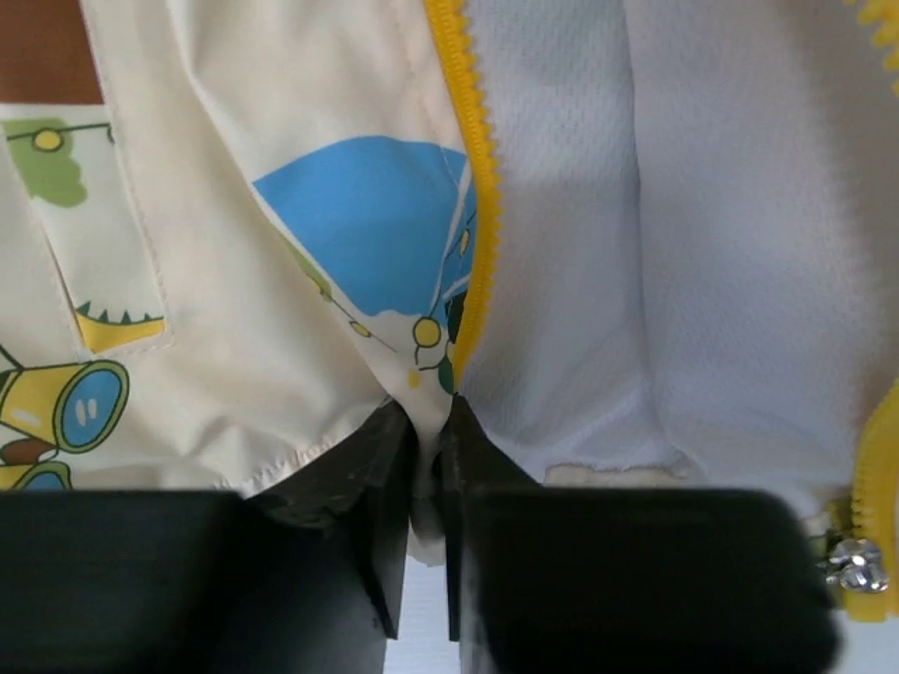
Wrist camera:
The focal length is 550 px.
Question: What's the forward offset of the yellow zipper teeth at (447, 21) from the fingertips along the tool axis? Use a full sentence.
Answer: For the fingertips to be even with the yellow zipper teeth at (447, 21), the arm must advance 0.036 meters.

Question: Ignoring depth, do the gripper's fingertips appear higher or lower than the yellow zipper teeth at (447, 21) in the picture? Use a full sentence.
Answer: The gripper's fingertips are lower in the picture.

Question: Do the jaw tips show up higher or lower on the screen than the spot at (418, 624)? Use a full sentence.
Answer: The jaw tips are higher in the photo.

